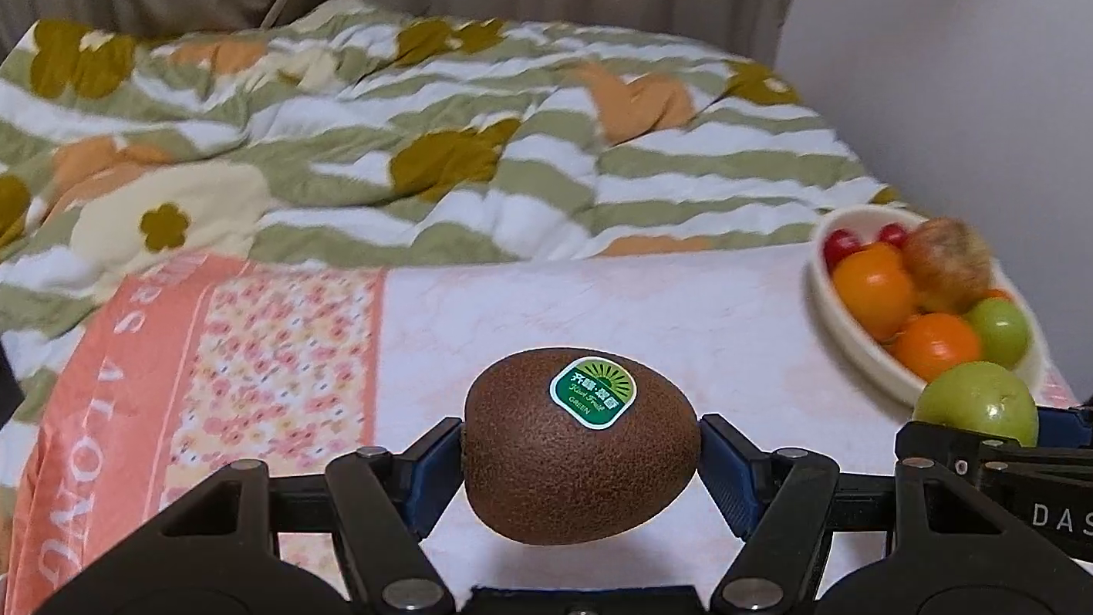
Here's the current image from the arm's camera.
Excluding the object nearer the left edge of the view, which one remains, the green apple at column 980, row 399 or the brown kiwi?
=> the green apple
Seen from the reverse side of a transparent slide of this photo, which side of the brown kiwi is the green apple on: left or right?
=> left
